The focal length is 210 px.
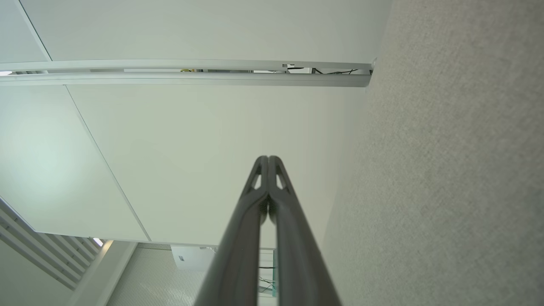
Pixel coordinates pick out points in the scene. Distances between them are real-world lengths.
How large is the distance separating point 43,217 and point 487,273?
1914 millimetres

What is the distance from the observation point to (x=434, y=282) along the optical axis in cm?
17.4

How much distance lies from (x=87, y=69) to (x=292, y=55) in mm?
694

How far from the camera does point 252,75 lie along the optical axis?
2.175 feet

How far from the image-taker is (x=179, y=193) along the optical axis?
0.983 m

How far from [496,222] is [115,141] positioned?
106.3 centimetres

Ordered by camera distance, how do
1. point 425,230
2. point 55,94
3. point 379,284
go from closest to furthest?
point 425,230 → point 379,284 → point 55,94

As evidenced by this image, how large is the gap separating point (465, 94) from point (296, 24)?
0.521 meters

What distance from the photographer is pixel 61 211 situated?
45.45 inches

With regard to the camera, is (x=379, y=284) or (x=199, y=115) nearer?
(x=379, y=284)

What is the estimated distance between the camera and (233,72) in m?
0.670

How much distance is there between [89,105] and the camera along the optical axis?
75.2cm

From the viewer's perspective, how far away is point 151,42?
0.623m

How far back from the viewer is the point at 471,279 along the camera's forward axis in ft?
0.459

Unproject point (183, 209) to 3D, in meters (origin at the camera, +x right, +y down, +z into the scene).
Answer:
(-0.442, 0.296, 1.047)

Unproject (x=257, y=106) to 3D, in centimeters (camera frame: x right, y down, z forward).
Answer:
(-4.8, -15.1, 71.4)

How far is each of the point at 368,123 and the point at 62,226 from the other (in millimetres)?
1800

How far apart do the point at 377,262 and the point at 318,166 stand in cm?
56.7

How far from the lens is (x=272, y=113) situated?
0.724 m

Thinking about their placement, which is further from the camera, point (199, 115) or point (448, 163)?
point (199, 115)

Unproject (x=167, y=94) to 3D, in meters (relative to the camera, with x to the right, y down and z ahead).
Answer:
(-0.356, -0.193, 0.711)

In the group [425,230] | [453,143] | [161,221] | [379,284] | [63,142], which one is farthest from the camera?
[161,221]
